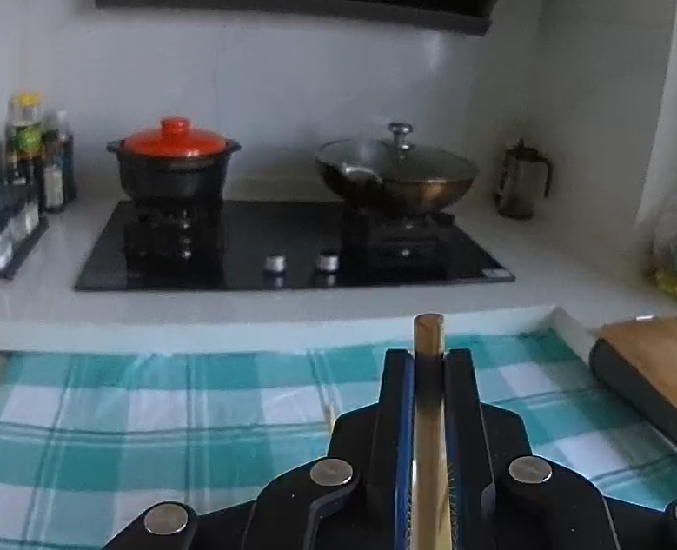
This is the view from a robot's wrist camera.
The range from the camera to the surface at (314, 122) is 121.2 cm.
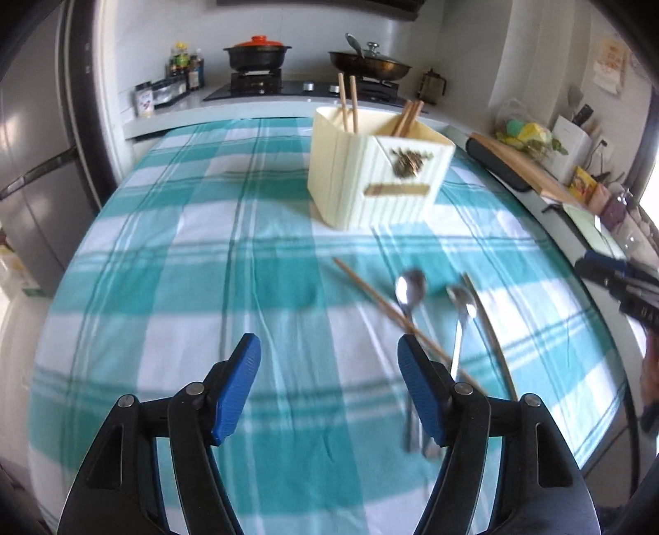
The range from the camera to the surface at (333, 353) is 20.5 cm.
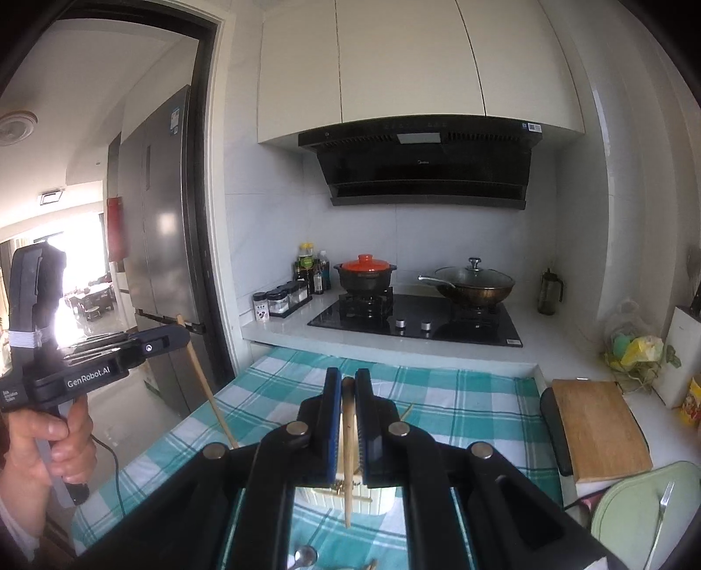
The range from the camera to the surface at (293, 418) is 58.8 cm.
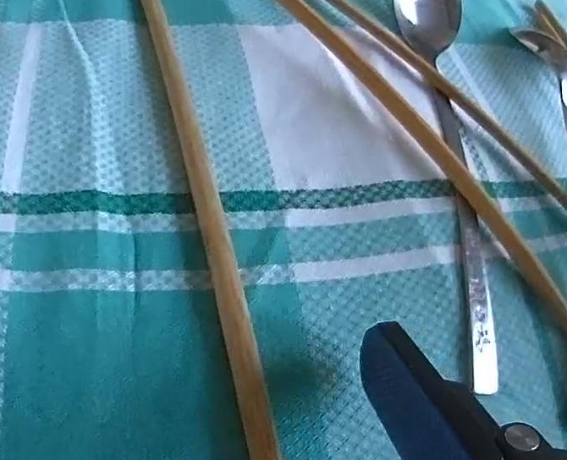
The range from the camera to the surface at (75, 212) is 12.6 cm.
